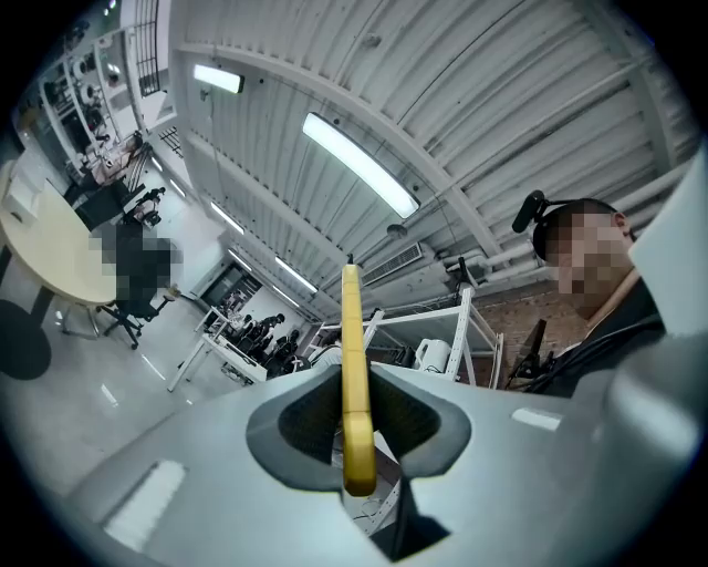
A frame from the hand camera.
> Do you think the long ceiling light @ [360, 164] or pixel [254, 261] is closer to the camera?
long ceiling light @ [360, 164]
